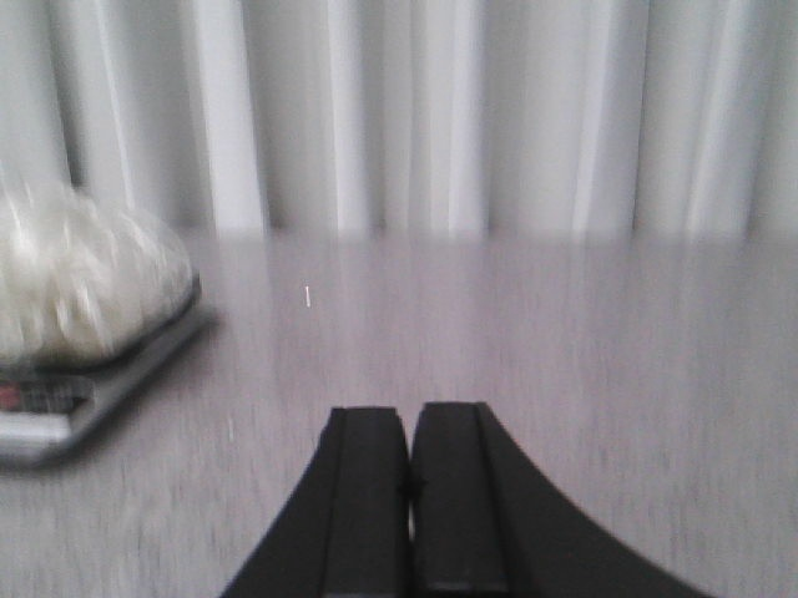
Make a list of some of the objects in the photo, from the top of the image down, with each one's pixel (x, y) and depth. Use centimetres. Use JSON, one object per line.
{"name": "white curtain", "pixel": [569, 118], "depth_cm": 67.2}
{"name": "white plastic bag", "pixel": [81, 279], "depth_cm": 34.2}

